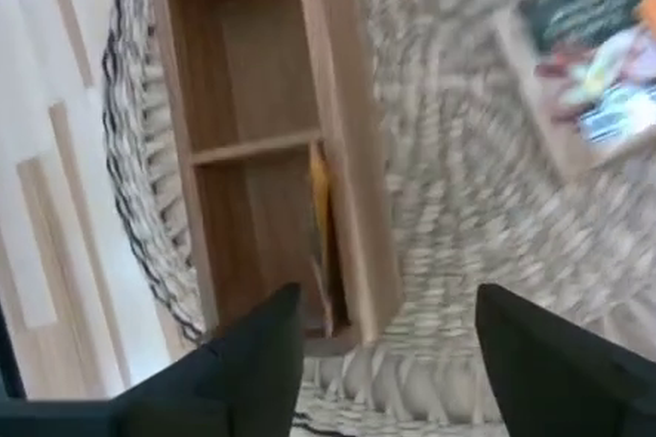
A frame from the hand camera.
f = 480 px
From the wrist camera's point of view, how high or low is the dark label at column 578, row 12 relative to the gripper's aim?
65 millimeters up
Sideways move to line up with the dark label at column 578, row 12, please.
82 millimeters right
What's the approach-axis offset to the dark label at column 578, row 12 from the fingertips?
110 millimeters
